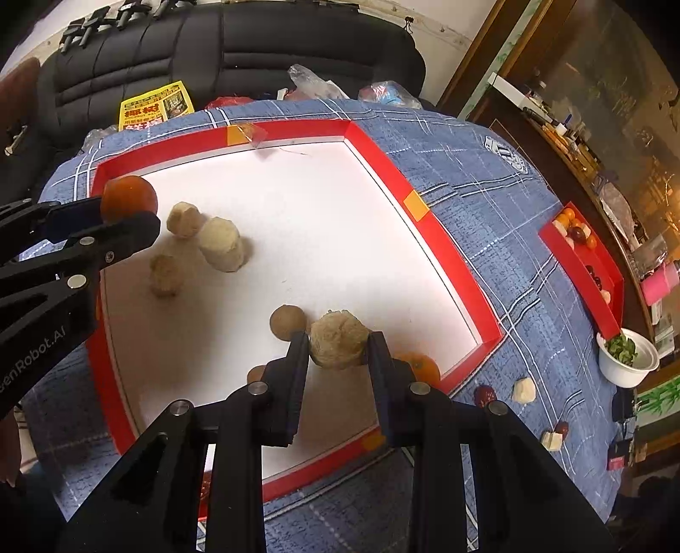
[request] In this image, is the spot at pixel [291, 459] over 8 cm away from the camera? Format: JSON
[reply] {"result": true}
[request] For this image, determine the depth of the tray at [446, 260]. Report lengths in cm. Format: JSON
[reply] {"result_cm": 20.7}
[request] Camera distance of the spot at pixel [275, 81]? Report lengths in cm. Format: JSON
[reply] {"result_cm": 73.1}
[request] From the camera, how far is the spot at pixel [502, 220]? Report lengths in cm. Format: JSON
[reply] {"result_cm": 30.1}
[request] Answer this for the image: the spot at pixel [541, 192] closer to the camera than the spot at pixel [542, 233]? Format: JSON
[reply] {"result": false}
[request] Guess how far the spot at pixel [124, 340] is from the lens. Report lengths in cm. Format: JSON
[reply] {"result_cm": 12.0}
